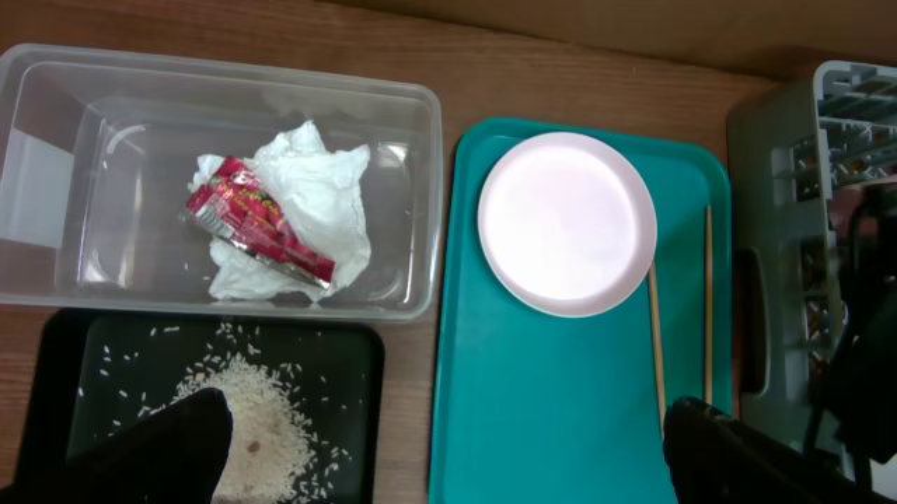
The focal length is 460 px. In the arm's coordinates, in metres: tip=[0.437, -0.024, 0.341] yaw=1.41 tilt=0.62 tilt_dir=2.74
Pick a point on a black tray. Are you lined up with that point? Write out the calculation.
Black tray: at (338, 350)
Spot straight below the gripper: (385, 339)
Gap right in the image: about -0.043 m
Gap up in the image: about -0.010 m
Image right, in the arm's axes = (cos(yaw), sin(yaw)) = (cos(1.41), sin(1.41)) = (0.160, 0.987)
Image up, in the arm's axes = (-sin(yaw), cos(yaw)) = (-0.987, 0.160)
Move = gap right * image right + gap up * image up = -0.043 * (0.160, 0.987) + (-0.010) * (-0.987, 0.160) = (0.003, -0.044) m
New position = tip + move = (0.437, -0.024) + (0.003, -0.044) = (0.440, -0.068) m
Distance to move = sqrt(0.003^2 + (-0.044)^2) = 0.044 m
Lined up (within 0.02 m)? 0.044 >= 0.02, so no
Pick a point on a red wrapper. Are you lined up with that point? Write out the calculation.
Red wrapper: at (234, 210)
Spot straight below the gripper: (385, 339)
Gap right in the image: about -0.130 m
Gap up in the image: about 0.108 m
Image right, in the arm's axes = (cos(yaw), sin(yaw)) = (cos(1.41), sin(1.41)) = (0.160, 0.987)
Image up, in the arm's axes = (-sin(yaw), cos(yaw)) = (-0.987, 0.160)
Move = gap right * image right + gap up * image up = -0.130 * (0.160, 0.987) + 0.108 * (-0.987, 0.160) = (-0.127, -0.111) m
New position = tip + move = (0.437, -0.024) + (-0.127, -0.111) = (0.310, -0.135) m
Distance to move = sqrt((-0.127)^2 + (-0.111)^2) = 0.169 m
Lined up (within 0.02 m)? 0.169 >= 0.02, so no
